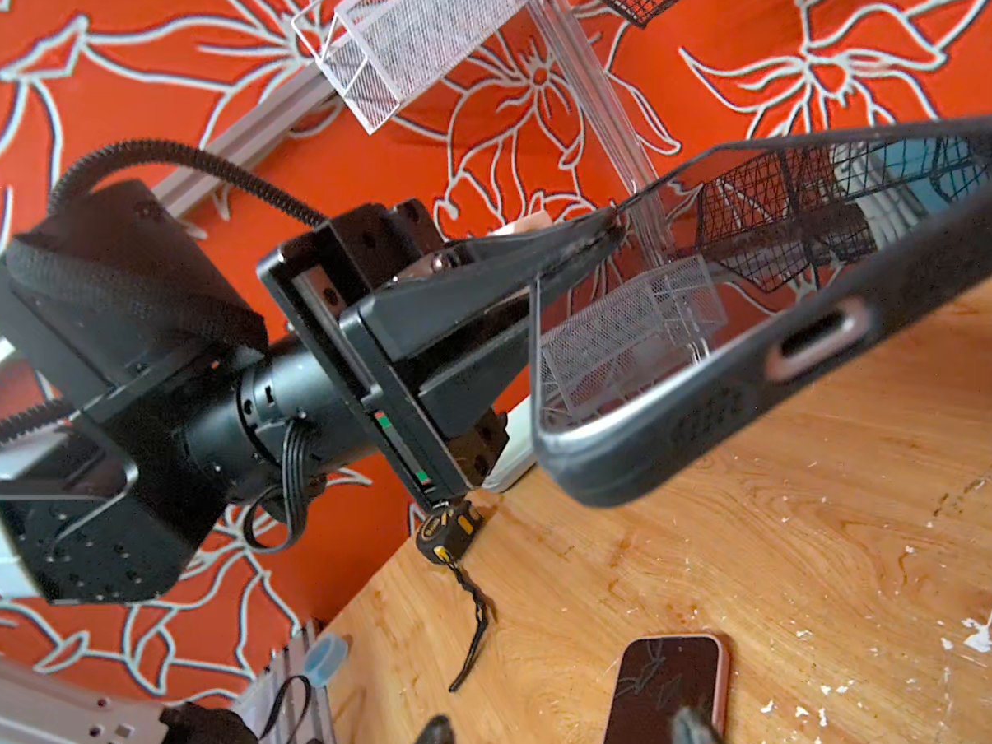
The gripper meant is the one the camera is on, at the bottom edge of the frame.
<question>With depth held fixed, what translation aligns the gripper with the phone case @ x=604, y=465? [meters] Format: JSON Positive means right and up.</question>
<answer>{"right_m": 0.004, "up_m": 0.054}</answer>
<question>Please tell me the depth of the phone case @ x=604, y=465 as seen from the camera. [meters] Format: JSON</question>
<answer>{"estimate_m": 0.068}</answer>
